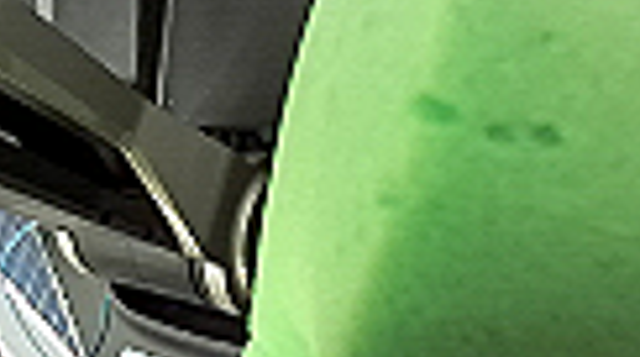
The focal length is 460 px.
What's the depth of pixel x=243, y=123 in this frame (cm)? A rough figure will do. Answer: about 44 cm
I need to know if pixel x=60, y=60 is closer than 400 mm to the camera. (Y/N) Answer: Y
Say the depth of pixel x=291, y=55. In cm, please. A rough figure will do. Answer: about 41 cm
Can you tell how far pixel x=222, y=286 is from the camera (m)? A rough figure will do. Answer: about 0.32 m
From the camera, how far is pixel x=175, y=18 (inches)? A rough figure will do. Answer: about 18 in
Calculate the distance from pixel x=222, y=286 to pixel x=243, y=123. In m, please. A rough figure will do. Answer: about 0.18 m
